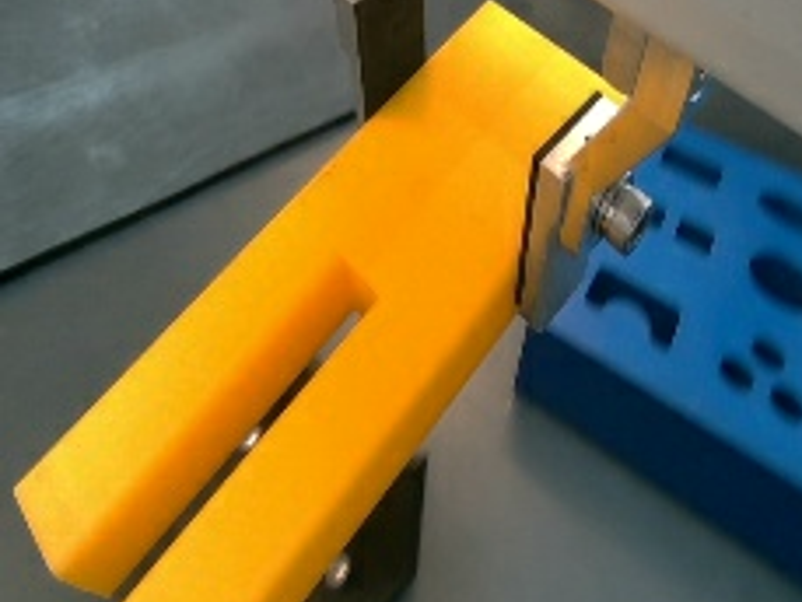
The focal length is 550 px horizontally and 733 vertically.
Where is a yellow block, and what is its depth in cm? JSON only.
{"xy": [415, 225], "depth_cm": 12.3}
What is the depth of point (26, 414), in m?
0.300
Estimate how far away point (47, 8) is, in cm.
37.4
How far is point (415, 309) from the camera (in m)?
0.115
